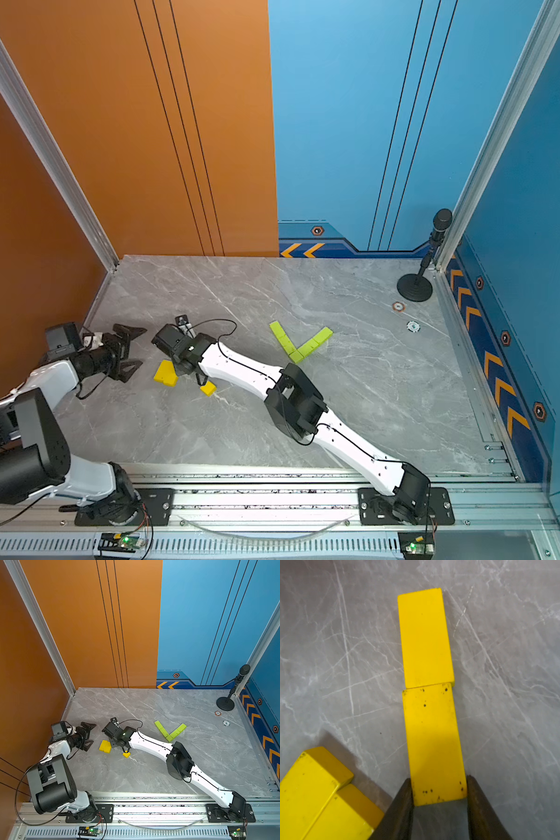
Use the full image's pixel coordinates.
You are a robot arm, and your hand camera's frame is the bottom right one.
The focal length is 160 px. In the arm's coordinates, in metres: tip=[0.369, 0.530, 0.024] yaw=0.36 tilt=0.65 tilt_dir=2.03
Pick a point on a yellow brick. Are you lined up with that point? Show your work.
Yellow brick: pixel (432, 739)
Where the gripper would land, going straight down: (441, 786)
Gap right in the picture ≈ -0.005 m
Gap up in the picture ≈ 0.026 m
Picture right, in the arm's axes = (cos(yaw), sin(yaw)) = (cos(0.36), sin(0.36)) = (0.936, 0.352)
Picture up, in the arm's axes = (-sin(yaw), cos(yaw)) = (-0.352, 0.936)
Move = gap right × picture right + gap up × picture up = -0.005 × (0.936, 0.352) + 0.026 × (-0.352, 0.936) = (-0.014, 0.023) m
Target = tip + move = (0.369, 0.530) + (-0.014, 0.023) = (0.355, 0.553) m
Length of the move = √((-0.014)² + 0.023²) = 0.027 m
Lined up (within 0.02 m)? 0.027 ≥ 0.02, so no
